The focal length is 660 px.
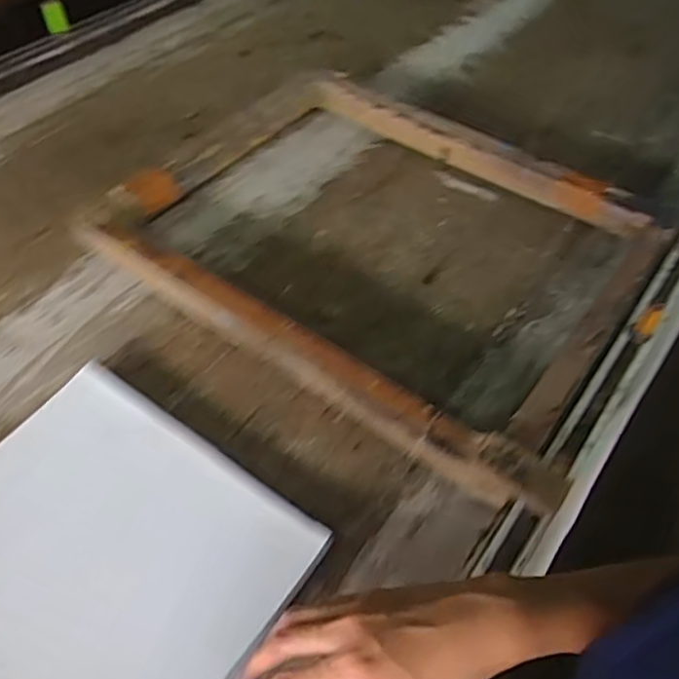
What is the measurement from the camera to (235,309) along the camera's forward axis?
1.956ft

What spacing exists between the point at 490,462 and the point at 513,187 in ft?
1.314

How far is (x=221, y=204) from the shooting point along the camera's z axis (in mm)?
753

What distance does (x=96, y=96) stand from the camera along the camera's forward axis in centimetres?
90.3

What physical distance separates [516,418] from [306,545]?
19.5 cm

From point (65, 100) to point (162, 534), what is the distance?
26.07 inches

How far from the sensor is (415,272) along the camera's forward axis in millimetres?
704

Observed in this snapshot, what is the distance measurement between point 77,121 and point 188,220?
28.5 centimetres

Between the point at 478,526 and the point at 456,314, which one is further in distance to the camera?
the point at 456,314

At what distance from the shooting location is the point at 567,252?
727 mm

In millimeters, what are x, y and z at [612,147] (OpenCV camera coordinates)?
(368, -259, 888)

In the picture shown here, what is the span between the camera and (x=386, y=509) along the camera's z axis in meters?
0.532

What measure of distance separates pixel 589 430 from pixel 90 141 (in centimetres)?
70.8

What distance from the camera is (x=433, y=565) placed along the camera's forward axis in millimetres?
496

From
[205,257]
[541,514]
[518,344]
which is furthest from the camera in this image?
[205,257]

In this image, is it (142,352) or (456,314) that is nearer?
(142,352)

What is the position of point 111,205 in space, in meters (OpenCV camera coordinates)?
(-0.237, -0.140, 0.676)

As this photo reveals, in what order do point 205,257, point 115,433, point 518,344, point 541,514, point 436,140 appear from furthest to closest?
point 436,140
point 205,257
point 518,344
point 115,433
point 541,514

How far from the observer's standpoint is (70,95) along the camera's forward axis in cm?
89.9

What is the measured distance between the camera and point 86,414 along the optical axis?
55.2 centimetres

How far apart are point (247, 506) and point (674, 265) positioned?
1.615 feet

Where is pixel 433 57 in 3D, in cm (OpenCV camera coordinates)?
(14.9, -44.4, 103.0)

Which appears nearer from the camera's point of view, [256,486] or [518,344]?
[256,486]
